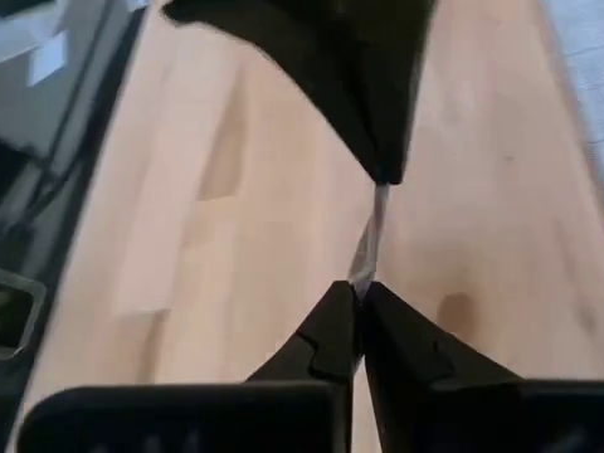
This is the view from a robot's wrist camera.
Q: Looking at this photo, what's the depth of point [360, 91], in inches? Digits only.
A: 4.3
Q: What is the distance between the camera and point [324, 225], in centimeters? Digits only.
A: 21.4
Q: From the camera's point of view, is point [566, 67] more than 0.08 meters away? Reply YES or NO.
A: YES.
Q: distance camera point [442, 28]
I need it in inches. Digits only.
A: 9.5
